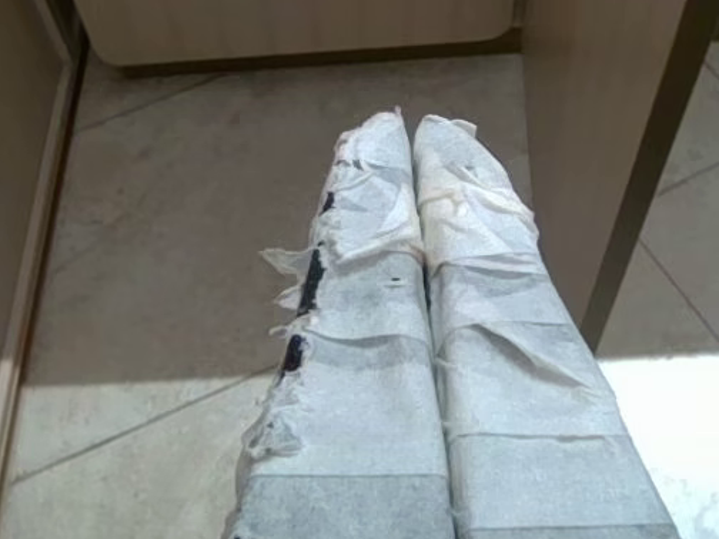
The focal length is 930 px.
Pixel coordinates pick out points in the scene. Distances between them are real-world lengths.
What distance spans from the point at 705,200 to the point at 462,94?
0.847 ft

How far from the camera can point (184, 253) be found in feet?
2.842

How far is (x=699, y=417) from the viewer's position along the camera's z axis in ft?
2.503

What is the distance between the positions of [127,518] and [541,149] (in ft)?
1.499

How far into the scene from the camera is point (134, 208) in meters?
0.895

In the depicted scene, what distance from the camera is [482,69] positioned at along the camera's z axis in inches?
37.81

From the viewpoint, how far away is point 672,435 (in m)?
0.758

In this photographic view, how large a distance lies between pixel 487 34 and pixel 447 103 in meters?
0.080

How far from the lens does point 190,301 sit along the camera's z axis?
2.751 feet

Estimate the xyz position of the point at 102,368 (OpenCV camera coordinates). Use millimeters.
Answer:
(-227, 86, 807)

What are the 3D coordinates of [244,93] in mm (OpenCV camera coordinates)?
(-124, -188, 969)

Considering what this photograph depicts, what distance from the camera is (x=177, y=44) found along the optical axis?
912 mm

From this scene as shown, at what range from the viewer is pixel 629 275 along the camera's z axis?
0.832 m

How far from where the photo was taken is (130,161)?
0.927m

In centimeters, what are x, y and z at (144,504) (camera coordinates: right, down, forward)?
(-17.4, 18.7, 74.7)

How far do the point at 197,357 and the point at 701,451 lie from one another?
423 mm
